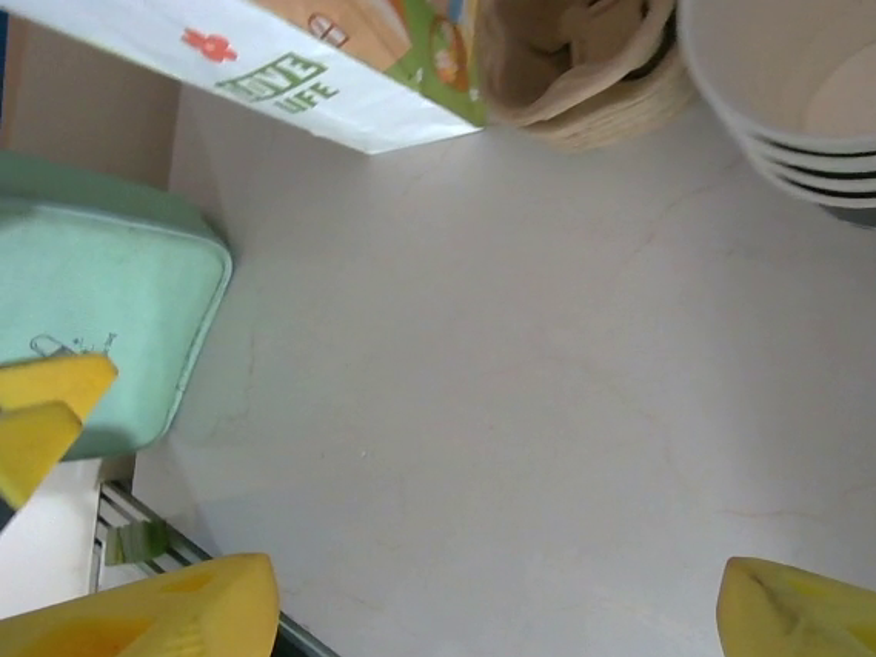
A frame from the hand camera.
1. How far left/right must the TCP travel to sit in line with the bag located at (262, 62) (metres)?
left: 0.121
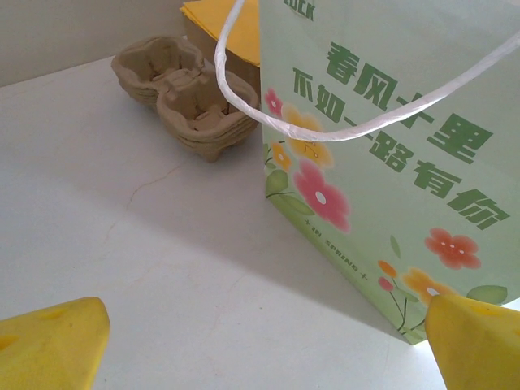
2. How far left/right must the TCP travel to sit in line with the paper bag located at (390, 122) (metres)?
right: 0.040
